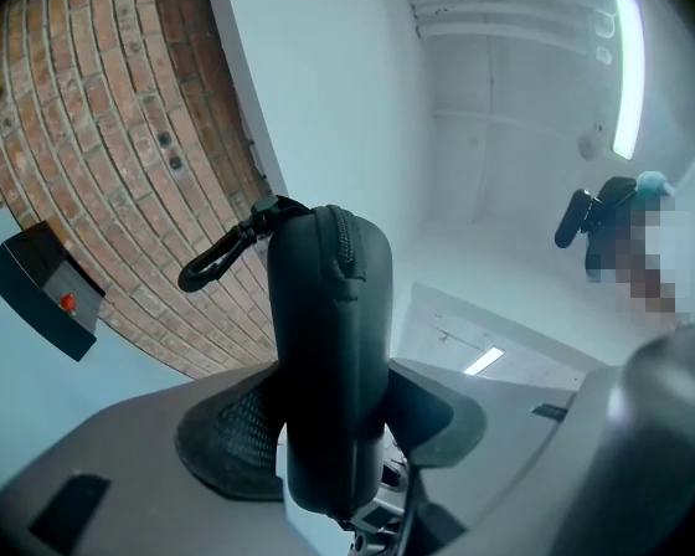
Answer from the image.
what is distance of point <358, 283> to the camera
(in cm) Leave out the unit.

7.8

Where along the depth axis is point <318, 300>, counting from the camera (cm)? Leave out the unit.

7.6

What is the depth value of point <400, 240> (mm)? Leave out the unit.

1522

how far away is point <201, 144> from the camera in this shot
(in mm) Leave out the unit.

362

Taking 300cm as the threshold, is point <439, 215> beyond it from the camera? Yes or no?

No.

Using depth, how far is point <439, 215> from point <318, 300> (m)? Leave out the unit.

2.472

